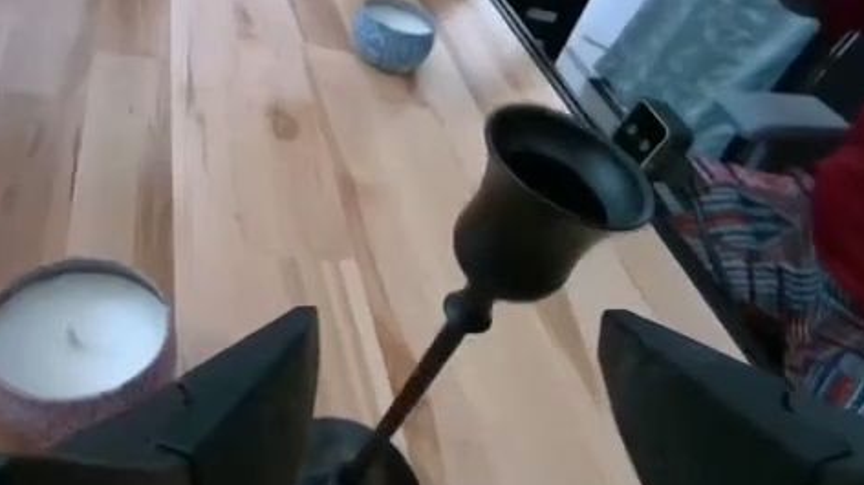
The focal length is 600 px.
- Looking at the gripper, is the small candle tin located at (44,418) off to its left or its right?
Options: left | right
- left
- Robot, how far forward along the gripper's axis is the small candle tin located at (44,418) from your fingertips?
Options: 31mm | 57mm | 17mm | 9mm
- 57mm
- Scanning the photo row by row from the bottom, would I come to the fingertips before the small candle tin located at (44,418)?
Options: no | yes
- no
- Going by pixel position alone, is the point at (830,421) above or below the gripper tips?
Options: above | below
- below
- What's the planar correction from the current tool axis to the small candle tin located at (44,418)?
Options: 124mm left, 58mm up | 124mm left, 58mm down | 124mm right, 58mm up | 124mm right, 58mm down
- 124mm left, 58mm down
